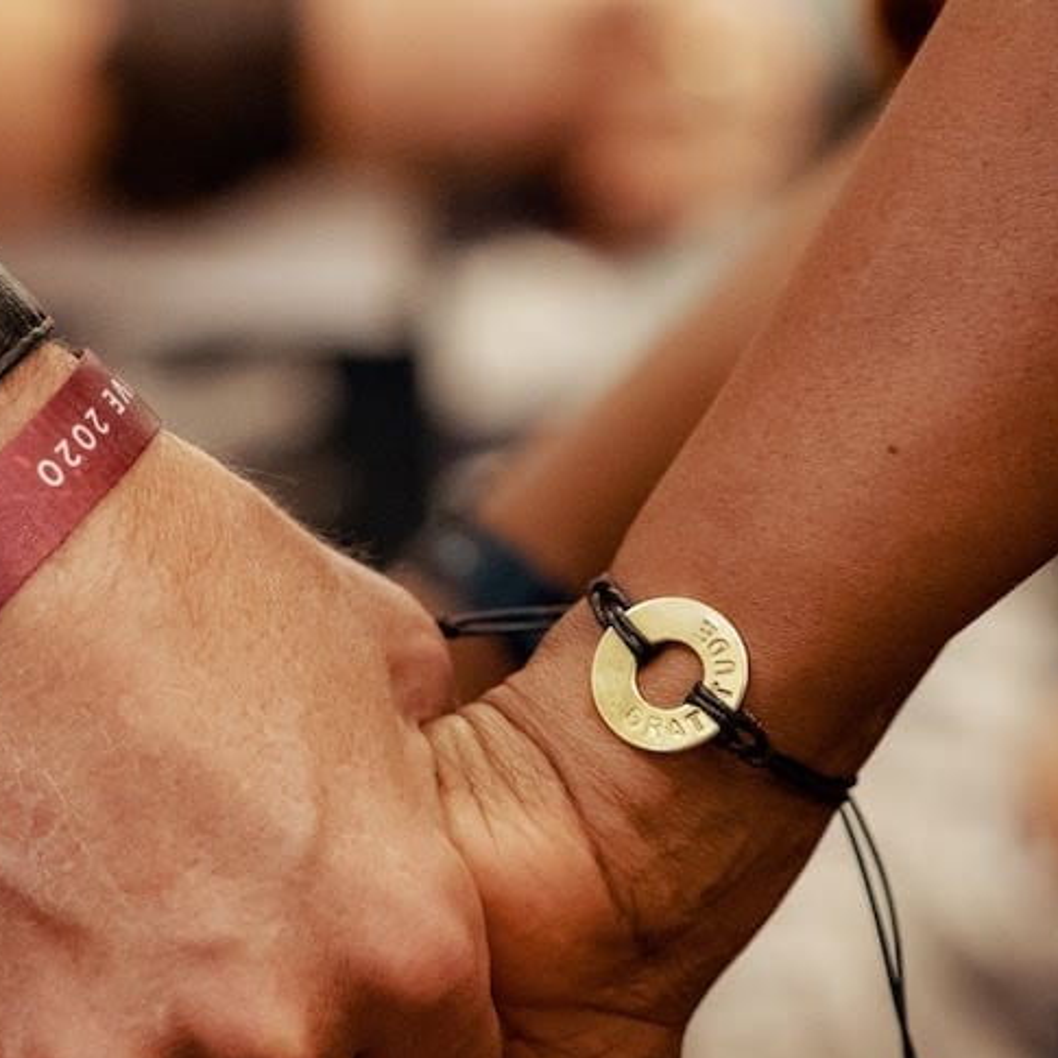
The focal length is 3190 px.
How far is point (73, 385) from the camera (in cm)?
40.4
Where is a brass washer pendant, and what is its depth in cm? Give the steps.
Location: (627, 672)
Opposite edges: (614, 731), (723, 616)
Size in pixels = sqrt((723 - 614)^2 + (731 - 616)^2) = 158 px
Physical size: about 2.1 cm
Depth = focal length * physical size / size in pixels = 3190 * 2.1 / 158 = 42.4 cm
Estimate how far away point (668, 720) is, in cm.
42.1
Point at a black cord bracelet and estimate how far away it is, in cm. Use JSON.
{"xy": [734, 742], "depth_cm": 42.0}
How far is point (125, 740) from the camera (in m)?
0.402
